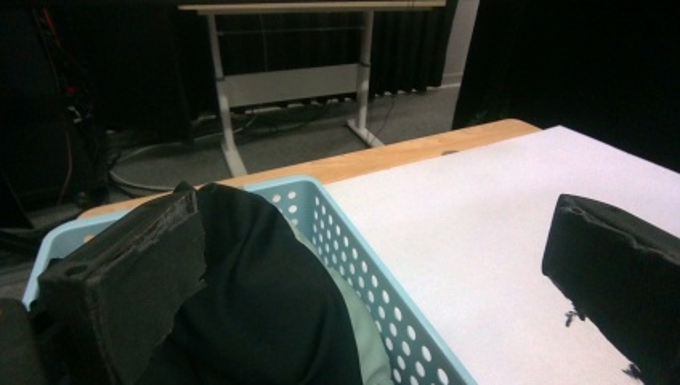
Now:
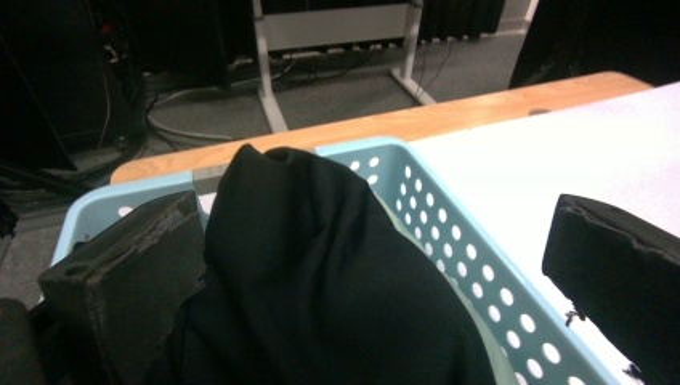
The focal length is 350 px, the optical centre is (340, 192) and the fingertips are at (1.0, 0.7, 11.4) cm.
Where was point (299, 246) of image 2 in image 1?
[219, 251]
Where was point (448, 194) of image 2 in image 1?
[340, 214]
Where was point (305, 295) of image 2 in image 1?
[222, 284]
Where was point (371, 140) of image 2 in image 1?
[288, 178]
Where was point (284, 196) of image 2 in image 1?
[209, 215]
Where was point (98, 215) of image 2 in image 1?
[67, 243]
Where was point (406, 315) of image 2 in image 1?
[293, 293]
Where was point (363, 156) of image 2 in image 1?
[282, 190]
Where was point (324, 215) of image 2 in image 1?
[241, 231]
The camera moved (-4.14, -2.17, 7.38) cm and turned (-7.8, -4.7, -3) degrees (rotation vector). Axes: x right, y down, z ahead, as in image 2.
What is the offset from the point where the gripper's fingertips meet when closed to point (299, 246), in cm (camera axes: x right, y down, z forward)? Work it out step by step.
In image 1: (219, 251)
Lens distortion: small
Corrected for the turn = (219, 251) rotated by (7.8, 4.7, 3) degrees = (250, 197)
Parallax in x = 250 − 299 = -49 px
Pixels from centre = 250 − 340 = -90 px
Depth = (focal length × move right − pixels from centre × move ahead) / parallax = (350 × (-4.14) − (-90) × 7.38) / (-49) = (-1449 − (-664.2)) / (-49) = -784.8 / (-49) = 16.0 cm
Right of the camera = (x − centre x) × depth / focal length = (299 − 340) × 16.0 / 350 = -1.9 cm
Down from the camera = (y − centre y) × depth / focal length = (246 − 192) × 16.0 / 350 = 2.5 cm
From the fingertips = (right, down, depth) − fingertips = (-1.9, 2.5, 16.0) − (1.0, 0.7, 11.4) = (-2.9, 1.8, 4.6) cm
Would closing now pinch that exact spot? no
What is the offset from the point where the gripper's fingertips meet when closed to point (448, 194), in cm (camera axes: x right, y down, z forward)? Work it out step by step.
In image 1: (340, 214)
Lens distortion: small
Corrected for the turn = (340, 214) rotated by (7.8, 4.7, 3) degrees = (369, 167)
Parallax in x = 369 − 448 = -79 px
Pixels from centre = 369 − 340 = 29 px
Depth = (focal length × move right − pixels from centre × move ahead) / parallax = (350 × (-4.14) − 29 × 7.38) / (-79) = (-1449 − 214.02) / (-79) = -1663.02 / (-79) = 21.1 cm
Right of the camera = (x − centre x) × depth / focal length = (448 − 340) × 21.1 / 350 = 6.5 cm
Down from the camera = (y − centre y) × depth / focal length = (194 − 192) × 21.1 / 350 = 0.1 cm
From the fingertips = (right, down, depth) − fingertips = (6.5, 0.1, 21.1) − (1.0, 0.7, 11.4) = (5.5, -0.6, 9.7) cm
Would closing now pinch that exact spot? no
